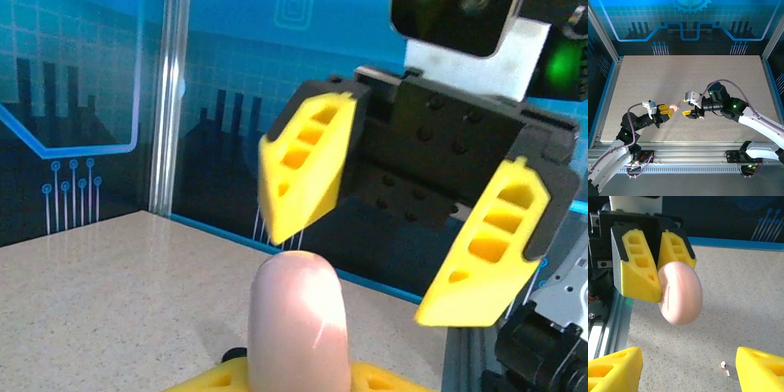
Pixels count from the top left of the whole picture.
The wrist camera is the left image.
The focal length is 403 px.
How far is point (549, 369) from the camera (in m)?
0.390
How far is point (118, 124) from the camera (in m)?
0.809
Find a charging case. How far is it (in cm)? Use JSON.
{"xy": [298, 353], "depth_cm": 6.8}
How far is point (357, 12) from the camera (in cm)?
71.7
